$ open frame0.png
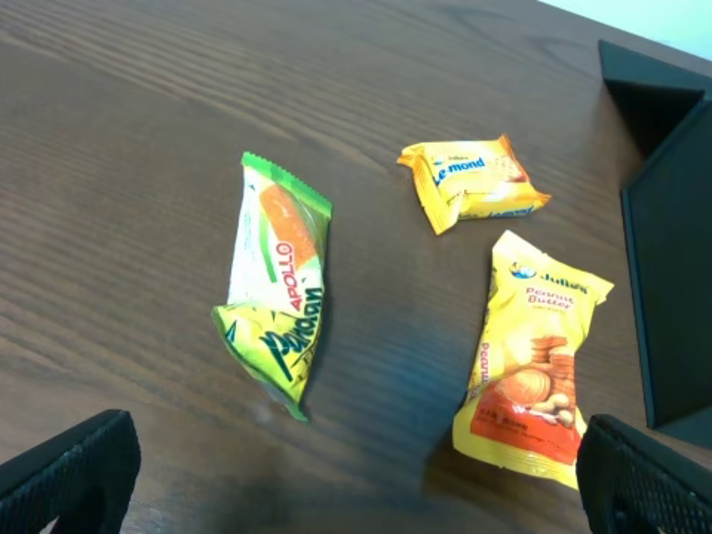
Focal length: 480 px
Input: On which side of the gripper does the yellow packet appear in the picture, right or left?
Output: right
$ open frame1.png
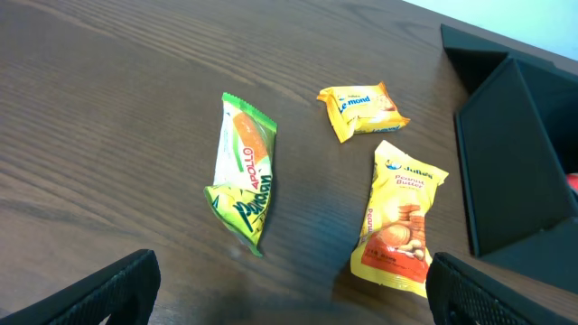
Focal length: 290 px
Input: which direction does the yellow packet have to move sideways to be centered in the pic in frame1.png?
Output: left
